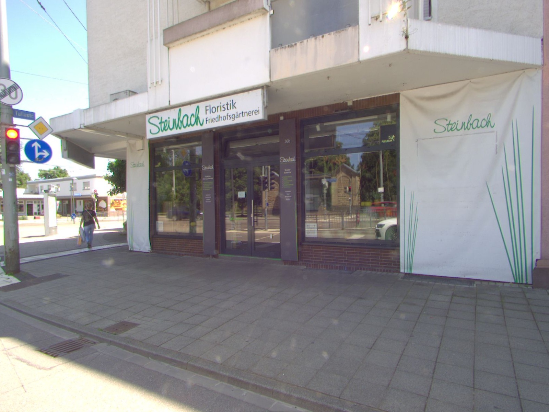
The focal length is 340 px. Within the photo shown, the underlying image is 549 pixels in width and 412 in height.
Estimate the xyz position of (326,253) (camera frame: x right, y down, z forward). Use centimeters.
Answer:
(109, 96, 706)

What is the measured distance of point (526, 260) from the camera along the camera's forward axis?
5.28 meters

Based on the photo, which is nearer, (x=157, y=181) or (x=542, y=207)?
(x=542, y=207)

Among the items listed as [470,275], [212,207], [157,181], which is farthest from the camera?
[157,181]

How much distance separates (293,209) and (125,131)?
5266mm

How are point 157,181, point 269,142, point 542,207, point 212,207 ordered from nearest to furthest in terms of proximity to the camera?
point 542,207 → point 212,207 → point 269,142 → point 157,181

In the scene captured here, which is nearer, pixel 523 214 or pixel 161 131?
pixel 523 214

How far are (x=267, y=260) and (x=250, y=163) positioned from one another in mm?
2238

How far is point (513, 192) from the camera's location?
5.39 metres

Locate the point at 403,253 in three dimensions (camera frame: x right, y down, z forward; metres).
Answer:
(2.40, 0.84, 6.22)

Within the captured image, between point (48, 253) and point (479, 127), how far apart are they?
39.9 ft

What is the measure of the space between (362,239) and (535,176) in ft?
9.75

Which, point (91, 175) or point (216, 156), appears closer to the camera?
point (216, 156)

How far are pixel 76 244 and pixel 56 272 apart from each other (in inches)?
229

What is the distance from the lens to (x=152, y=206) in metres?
9.90

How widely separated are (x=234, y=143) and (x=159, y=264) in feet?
12.7

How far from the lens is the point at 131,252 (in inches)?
402

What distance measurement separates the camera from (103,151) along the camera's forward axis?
1115cm

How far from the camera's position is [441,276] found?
5903mm

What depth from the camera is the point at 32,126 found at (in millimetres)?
8371

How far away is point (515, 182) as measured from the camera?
537 centimetres

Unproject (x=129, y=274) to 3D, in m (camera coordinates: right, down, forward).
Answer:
(-3.12, 1.43, 7.26)

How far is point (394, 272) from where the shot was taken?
20.7ft
